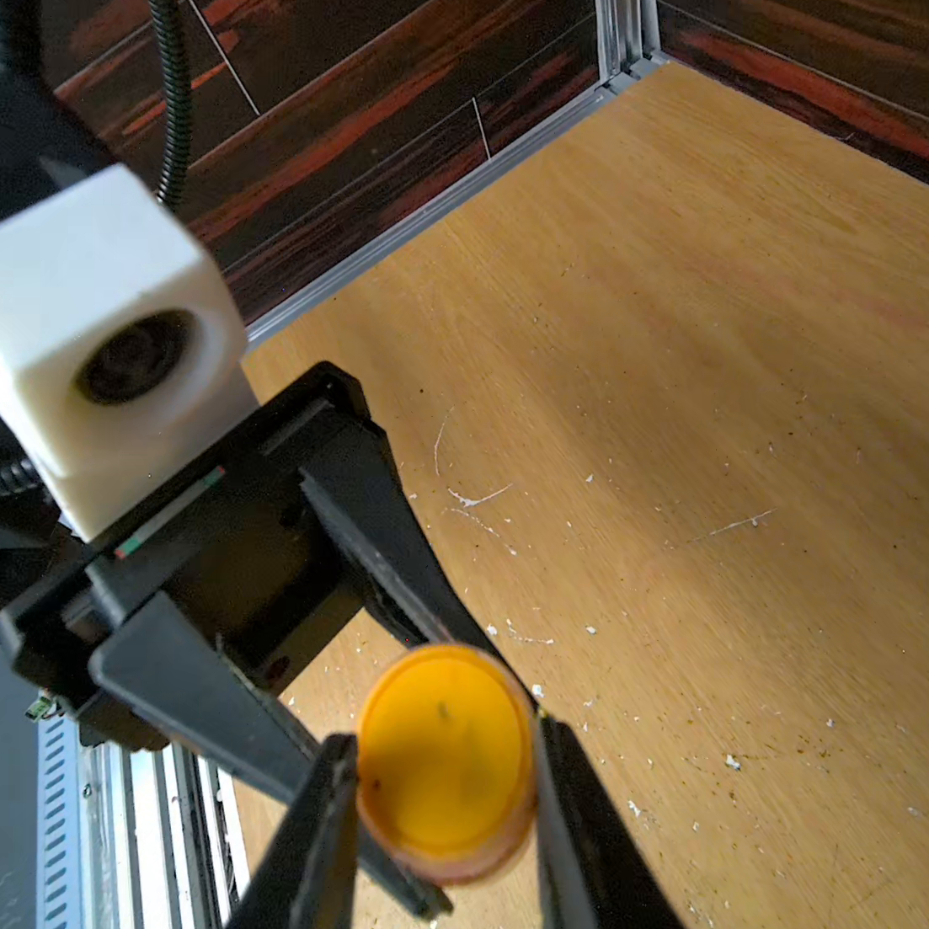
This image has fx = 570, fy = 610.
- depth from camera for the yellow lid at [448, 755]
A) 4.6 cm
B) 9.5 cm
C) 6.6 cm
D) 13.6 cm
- B) 9.5 cm
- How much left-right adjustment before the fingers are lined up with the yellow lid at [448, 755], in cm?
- right by 0.3 cm
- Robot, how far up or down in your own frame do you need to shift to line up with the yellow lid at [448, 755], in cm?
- up by 0.1 cm
